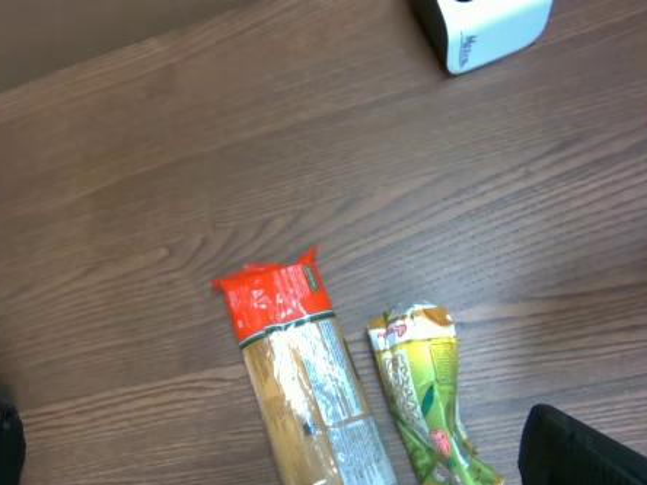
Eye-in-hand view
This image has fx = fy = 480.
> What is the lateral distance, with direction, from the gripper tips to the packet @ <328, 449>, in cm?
4.6 centimeters right
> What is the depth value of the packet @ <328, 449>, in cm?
33.7 centimeters
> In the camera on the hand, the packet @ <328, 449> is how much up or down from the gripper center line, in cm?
19.5 centimeters down
